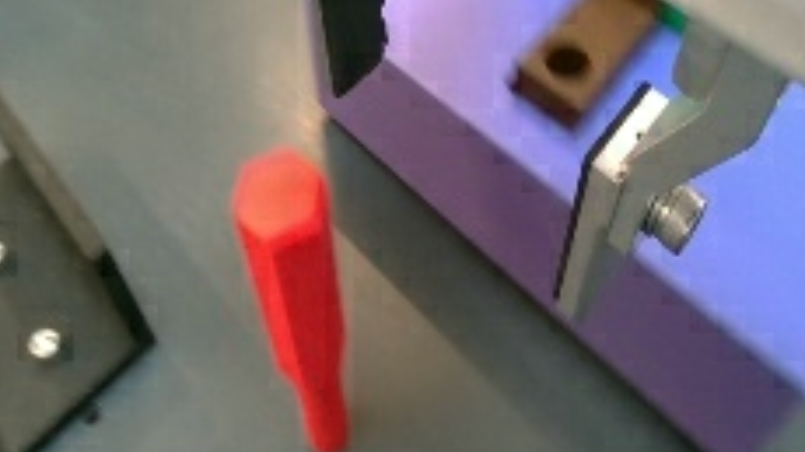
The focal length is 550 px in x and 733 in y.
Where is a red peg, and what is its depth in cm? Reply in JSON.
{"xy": [281, 208], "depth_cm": 12.9}
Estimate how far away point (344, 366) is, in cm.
22.5
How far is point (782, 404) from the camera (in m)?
0.171
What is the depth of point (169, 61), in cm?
31.2
